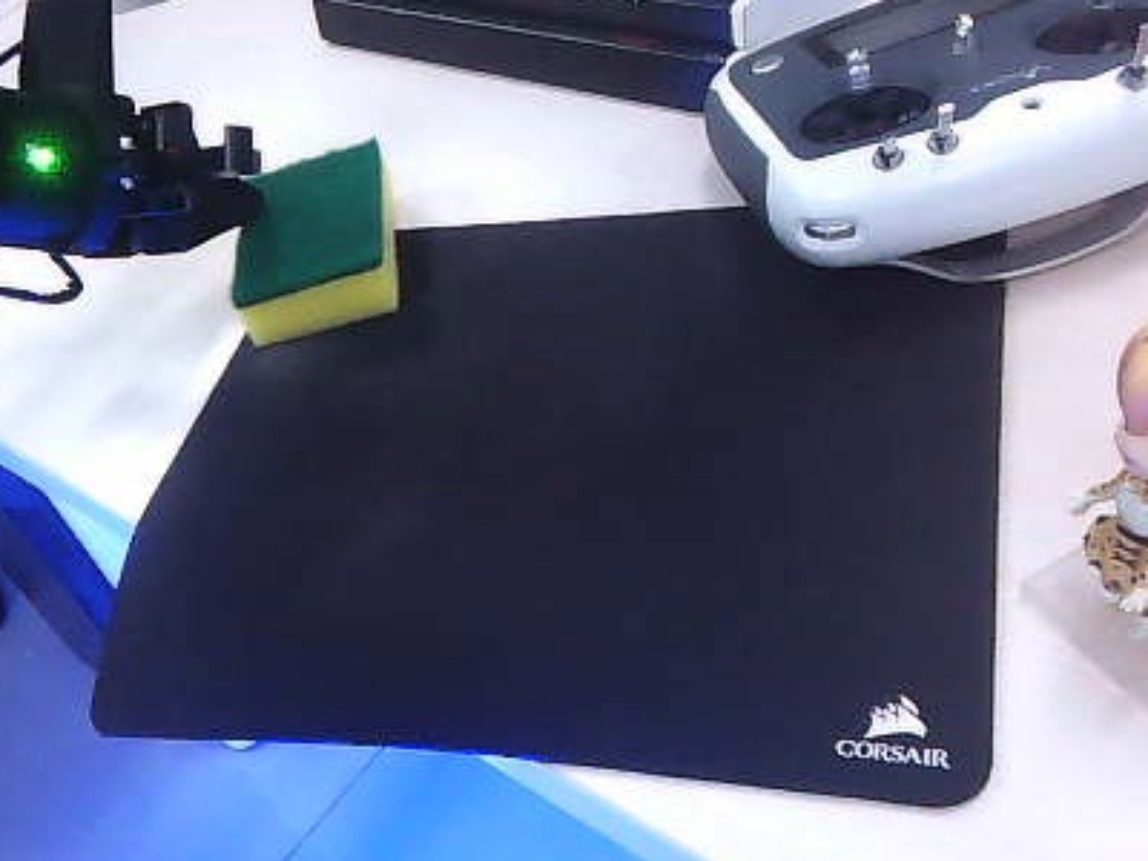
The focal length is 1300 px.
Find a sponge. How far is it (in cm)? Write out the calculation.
Location: (320, 245)
Opposite edges: (237, 265), (392, 223)
Span in the image = sqrt((392 - 237)^2 + (265 - 223)^2) = 161 px
Real span: about 7.3 cm
Distance from the camera = focal length * real span / span in the image = 1300 * 7.3 / 161 = 58.9 cm
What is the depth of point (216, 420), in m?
0.557
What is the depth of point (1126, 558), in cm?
34.5
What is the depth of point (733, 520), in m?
0.435
